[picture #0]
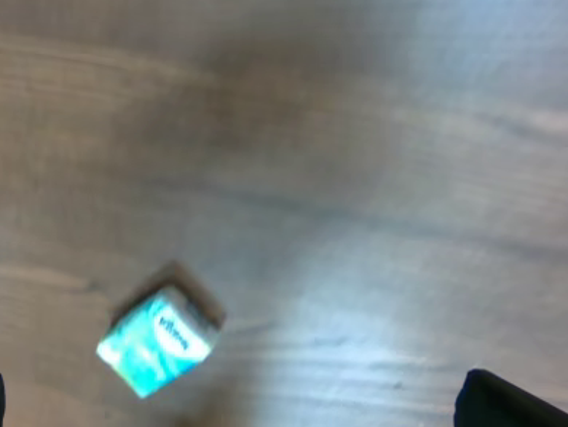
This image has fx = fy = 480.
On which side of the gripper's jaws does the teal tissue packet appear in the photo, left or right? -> Left
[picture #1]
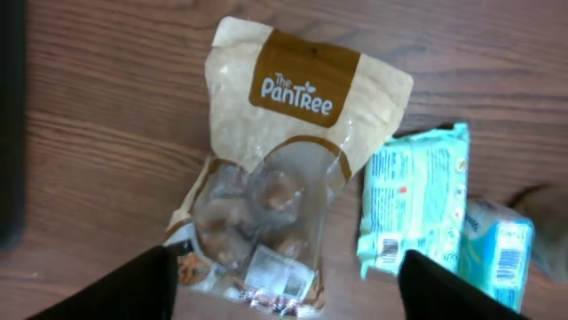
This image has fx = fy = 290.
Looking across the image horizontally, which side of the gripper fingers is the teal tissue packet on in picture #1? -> Right
